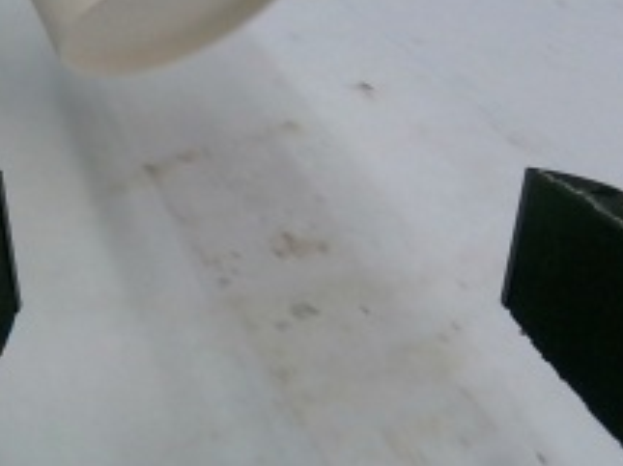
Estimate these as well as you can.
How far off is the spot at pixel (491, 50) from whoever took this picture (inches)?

roughly 14.0 in

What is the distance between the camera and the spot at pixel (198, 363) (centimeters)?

roughly 20.3 cm

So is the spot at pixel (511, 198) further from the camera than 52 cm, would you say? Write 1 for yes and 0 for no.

0

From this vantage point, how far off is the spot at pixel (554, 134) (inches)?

roughly 12.0 in

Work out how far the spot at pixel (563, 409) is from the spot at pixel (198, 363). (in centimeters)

roughly 11.3 cm

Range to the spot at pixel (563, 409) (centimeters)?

roughly 20.4 cm

